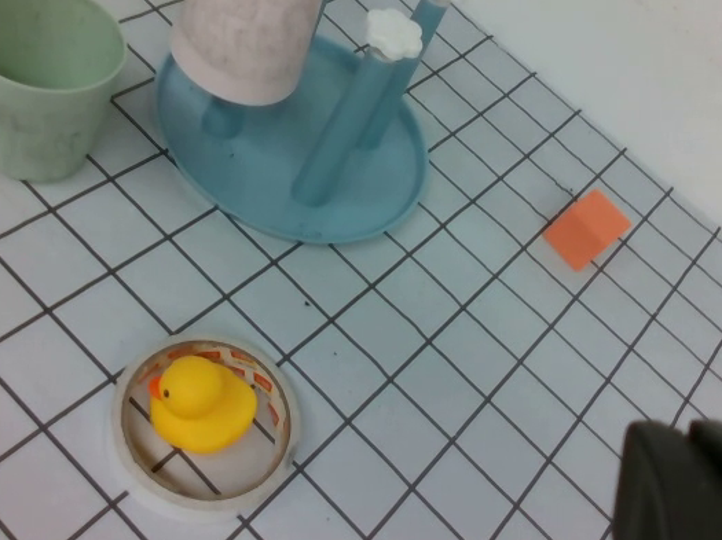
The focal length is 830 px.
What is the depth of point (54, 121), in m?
0.404
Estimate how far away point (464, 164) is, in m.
0.592
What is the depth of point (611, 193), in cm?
63.6
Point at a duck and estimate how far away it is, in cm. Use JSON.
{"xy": [200, 401], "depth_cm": 37.7}
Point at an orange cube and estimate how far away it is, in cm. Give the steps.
Pixel: (587, 228)
Edge pixels: (559, 253), (614, 204)
Span in the image = sqrt((614 - 559)^2 + (253 - 204)^2) = 74 px
Real span ≈ 5.0 cm
Distance from the camera = focal length * real span / span in the image = 830 * 5.0 / 74 = 56.1 cm
